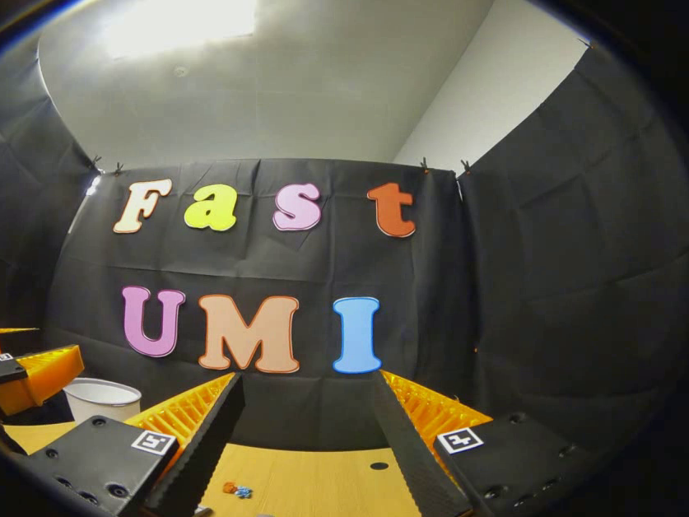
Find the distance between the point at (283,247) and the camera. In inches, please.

Looks like 46.8 in.

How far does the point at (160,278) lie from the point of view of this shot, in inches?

Its depth is about 40.7 in.

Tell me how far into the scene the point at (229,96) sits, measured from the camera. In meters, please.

The point at (229,96) sits about 2.073 m away.

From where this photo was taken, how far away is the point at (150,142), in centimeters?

I'd say 233.1 cm.

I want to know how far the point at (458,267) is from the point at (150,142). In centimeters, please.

339.9 cm or so.

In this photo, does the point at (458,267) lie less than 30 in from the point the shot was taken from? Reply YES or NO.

NO

